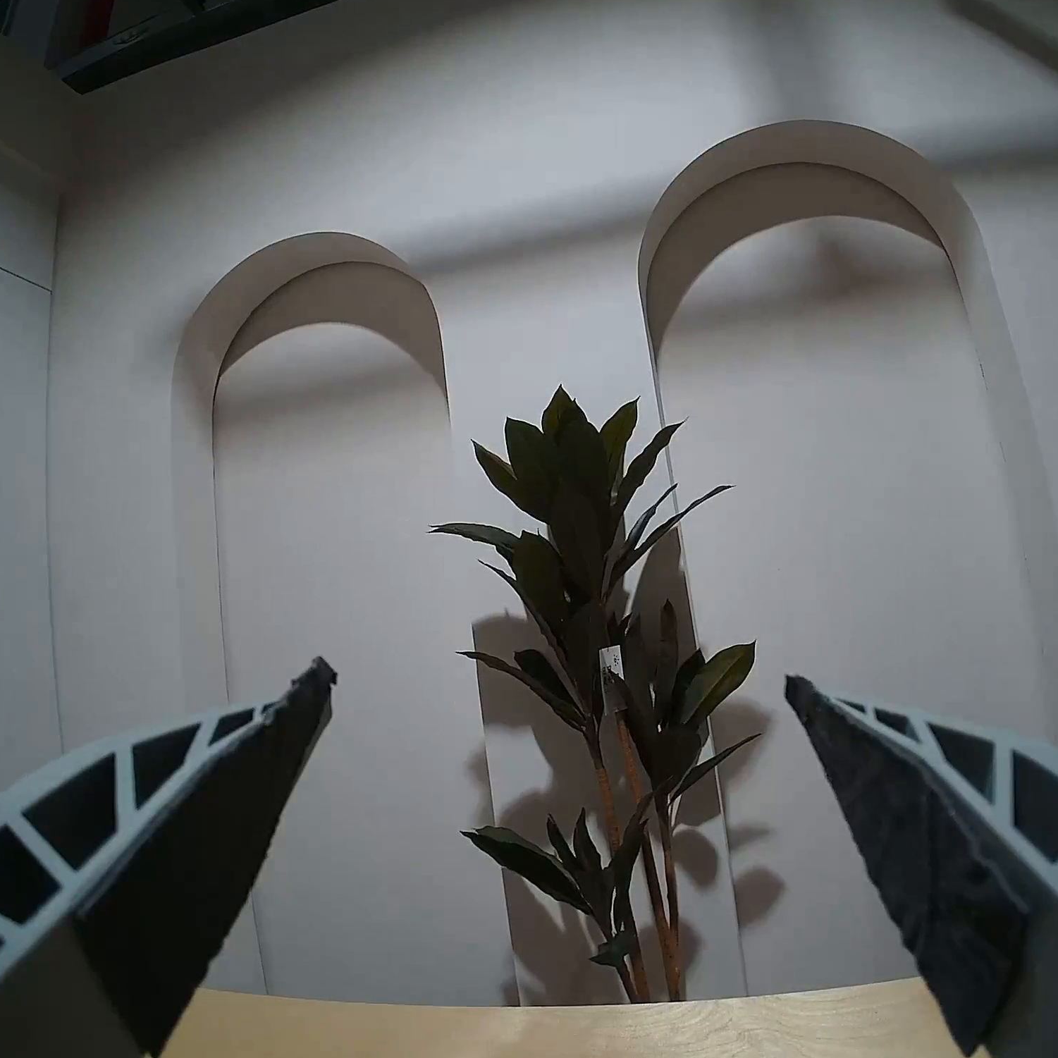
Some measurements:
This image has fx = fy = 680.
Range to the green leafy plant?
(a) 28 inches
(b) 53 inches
(b) 53 inches
